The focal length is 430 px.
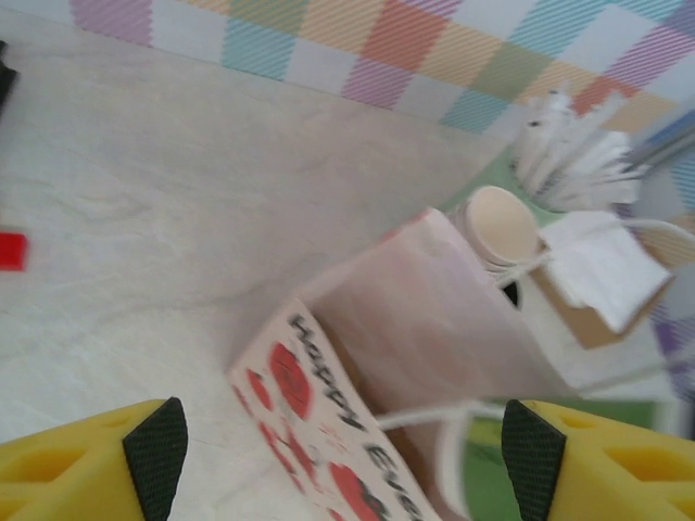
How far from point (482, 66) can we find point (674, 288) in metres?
0.527

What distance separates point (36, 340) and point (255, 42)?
1.415ft

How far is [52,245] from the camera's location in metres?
0.420

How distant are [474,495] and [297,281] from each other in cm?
33.5

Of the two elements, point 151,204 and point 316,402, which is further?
point 151,204

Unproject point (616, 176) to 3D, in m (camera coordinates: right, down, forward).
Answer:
(0.303, -0.094, 0.466)

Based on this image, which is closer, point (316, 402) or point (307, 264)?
point (316, 402)

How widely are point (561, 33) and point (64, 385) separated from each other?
2.307 ft

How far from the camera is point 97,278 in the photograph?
1.388 ft

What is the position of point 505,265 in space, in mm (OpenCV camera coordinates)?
(165, 4, 428)

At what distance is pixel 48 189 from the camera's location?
1.440ft

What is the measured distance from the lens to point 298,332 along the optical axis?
23.2cm

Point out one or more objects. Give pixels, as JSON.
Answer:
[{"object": "white cord handle", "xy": [418, 416]}]

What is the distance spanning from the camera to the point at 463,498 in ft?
0.662

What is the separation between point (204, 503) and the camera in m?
0.382

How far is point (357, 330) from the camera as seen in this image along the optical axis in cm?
39.8

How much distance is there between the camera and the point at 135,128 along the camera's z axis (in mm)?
502
